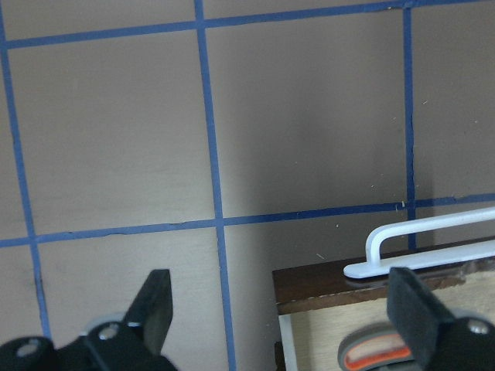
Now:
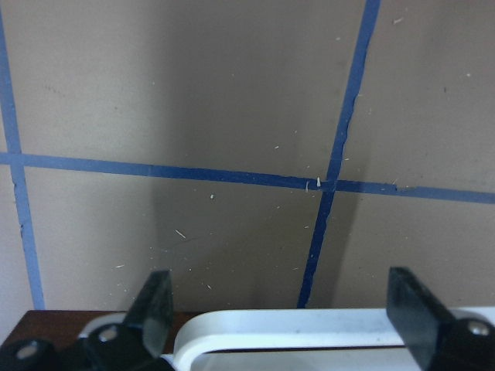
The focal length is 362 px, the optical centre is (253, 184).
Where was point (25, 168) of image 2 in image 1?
[224, 227]
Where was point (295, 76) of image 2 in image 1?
[375, 143]
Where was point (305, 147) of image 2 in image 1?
[389, 183]
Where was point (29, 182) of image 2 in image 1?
[226, 236]
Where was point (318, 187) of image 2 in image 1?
[403, 207]
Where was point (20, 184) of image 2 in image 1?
[221, 238]
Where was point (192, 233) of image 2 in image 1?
[328, 254]
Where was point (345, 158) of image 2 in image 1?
[416, 185]
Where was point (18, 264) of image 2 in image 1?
[217, 296]
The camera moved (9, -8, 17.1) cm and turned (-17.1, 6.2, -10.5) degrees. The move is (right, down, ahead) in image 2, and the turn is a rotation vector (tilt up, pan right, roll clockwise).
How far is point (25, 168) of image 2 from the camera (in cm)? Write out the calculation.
In image 1: (224, 227)
Lens distortion: small
With the camera's turn undone = (224, 227) rotated by (17.1, -6.2, 10.5) degrees = (186, 108)
Parallax in x = 186 - 25 = 161 px
Pixels from centre = 186 - 253 = -67 px
Depth = (focal length * move right - pixels from centre * move ahead) / parallax = (362 * 9 - (-67) * 17.1) / 161 = (3258 - (-1145.7)) / 161 = 4403.7 / 161 = 27.4 cm
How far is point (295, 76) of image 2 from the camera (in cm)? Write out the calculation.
In image 1: (375, 143)
Lens distortion: small
With the camera's turn undone = (375, 143) rotated by (17.1, -6.2, 10.5) degrees = (356, 51)
Parallax in x = 356 - 295 = 61 px
Pixels from centre = 356 - 253 = 103 px
Depth = (focal length * move right - pixels from centre * move ahead) / parallax = (362 * 9 - 103 * 17.1) / 61 = (3258 - 1761.3) / 61 = 1496.7 / 61 = 24.5 cm
